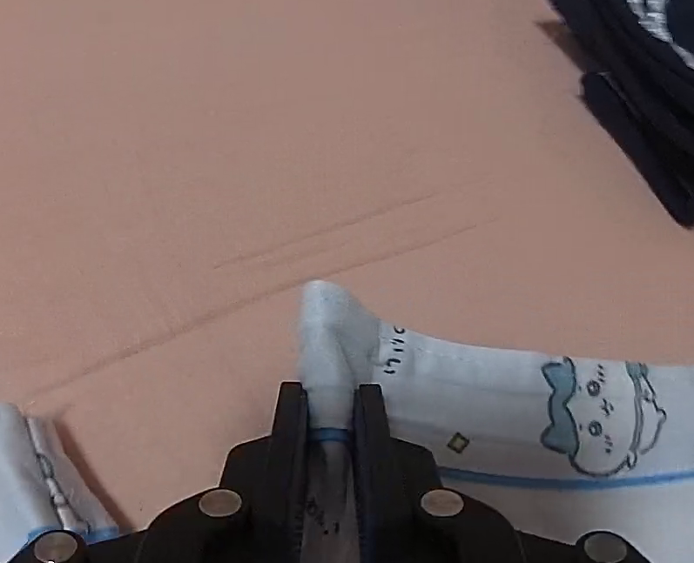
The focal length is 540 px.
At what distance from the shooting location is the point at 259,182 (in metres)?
0.162

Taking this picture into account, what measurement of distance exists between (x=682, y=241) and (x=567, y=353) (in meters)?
0.072

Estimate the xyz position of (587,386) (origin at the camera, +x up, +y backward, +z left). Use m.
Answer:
(-0.029, -0.133, -0.065)

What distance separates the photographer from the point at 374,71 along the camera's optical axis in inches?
7.51

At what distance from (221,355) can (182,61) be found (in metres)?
0.119

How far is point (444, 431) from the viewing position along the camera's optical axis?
0.416 feet

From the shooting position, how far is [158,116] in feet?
0.565

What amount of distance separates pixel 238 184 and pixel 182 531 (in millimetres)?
112

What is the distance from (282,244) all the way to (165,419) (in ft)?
0.194

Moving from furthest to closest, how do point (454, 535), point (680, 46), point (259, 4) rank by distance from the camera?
point (259, 4), point (680, 46), point (454, 535)

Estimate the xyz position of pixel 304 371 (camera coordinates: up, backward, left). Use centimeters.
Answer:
(-2.2, -12.8, 1.0)

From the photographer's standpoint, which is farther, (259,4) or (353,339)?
(259,4)

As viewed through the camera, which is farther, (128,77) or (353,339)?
(128,77)

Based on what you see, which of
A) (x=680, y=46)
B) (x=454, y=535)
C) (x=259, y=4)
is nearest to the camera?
(x=454, y=535)

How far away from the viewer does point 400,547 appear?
0.250 feet

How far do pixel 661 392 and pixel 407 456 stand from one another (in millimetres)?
87

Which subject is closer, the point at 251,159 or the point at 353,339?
the point at 353,339

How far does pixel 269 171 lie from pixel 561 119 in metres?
0.113

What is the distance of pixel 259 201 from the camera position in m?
0.159

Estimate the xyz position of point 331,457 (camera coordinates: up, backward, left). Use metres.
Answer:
(-0.040, -0.118, 0.003)

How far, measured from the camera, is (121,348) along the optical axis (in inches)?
5.28

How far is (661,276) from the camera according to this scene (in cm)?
16.0

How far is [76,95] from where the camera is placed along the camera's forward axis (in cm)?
17.5
